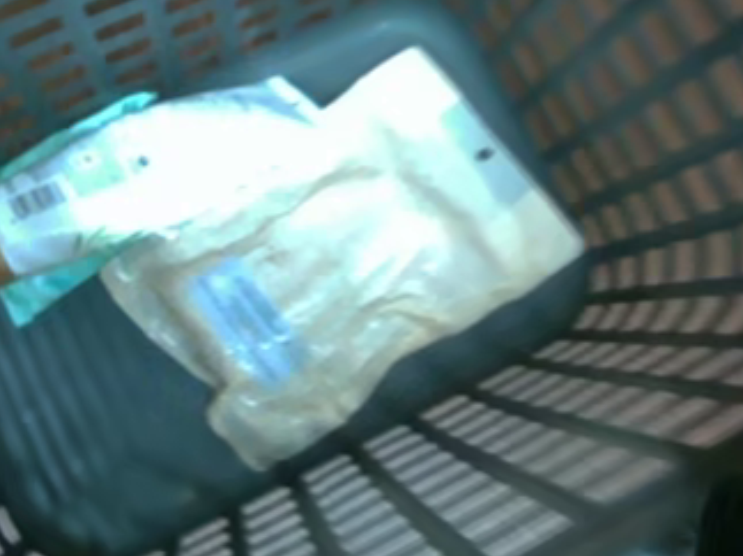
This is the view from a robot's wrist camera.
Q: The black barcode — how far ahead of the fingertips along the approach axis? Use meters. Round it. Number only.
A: 0.28
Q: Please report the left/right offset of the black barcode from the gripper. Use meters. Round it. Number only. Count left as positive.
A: 0.13
